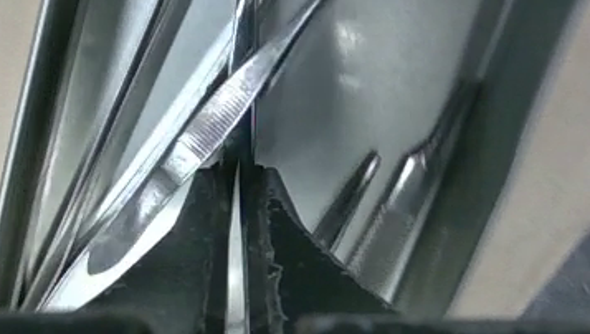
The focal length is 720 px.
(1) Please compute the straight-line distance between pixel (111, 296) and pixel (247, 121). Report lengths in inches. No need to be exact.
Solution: 3 in.
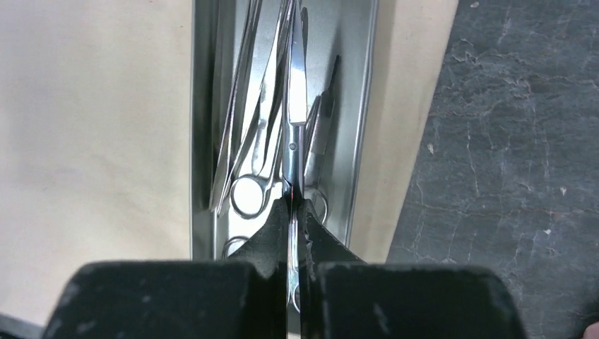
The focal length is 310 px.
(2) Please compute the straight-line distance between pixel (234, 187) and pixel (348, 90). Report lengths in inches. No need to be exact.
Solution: 4 in.
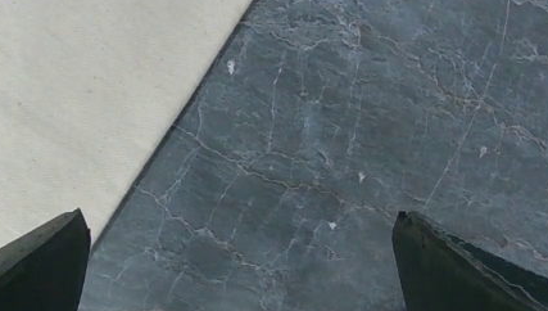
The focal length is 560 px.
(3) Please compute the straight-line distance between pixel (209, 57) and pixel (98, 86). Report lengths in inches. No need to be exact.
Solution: 2 in.
